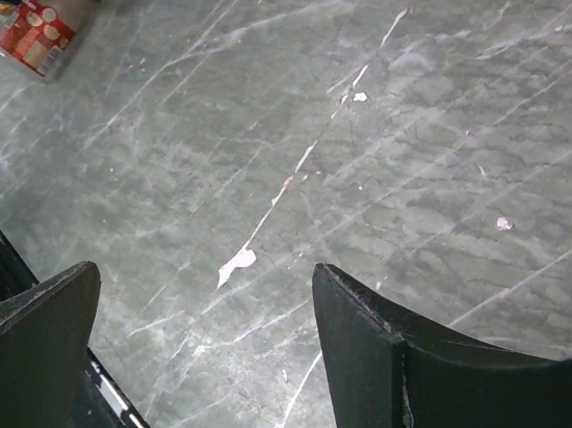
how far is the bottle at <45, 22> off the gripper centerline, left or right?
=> Something like 17.2 cm left.
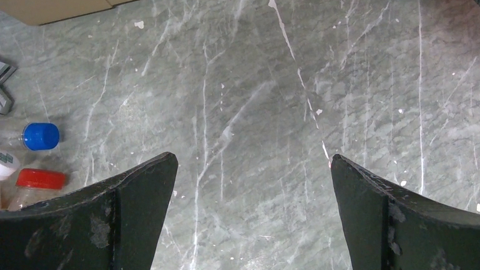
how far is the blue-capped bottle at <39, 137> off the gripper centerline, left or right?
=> Something like 23.4 cm left.
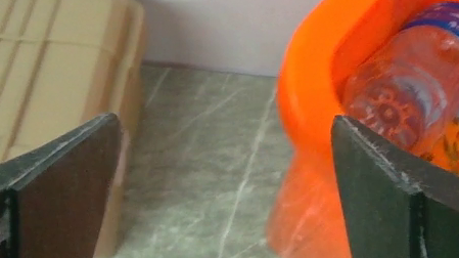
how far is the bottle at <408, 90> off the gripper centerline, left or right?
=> Something like 10.4 cm right.
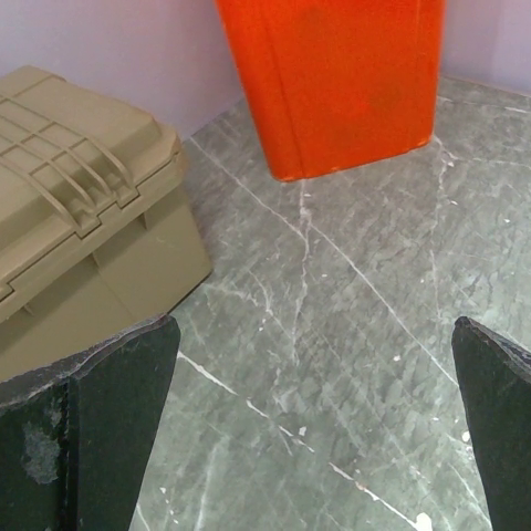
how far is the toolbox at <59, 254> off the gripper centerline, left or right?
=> Something like 20.4 cm left.
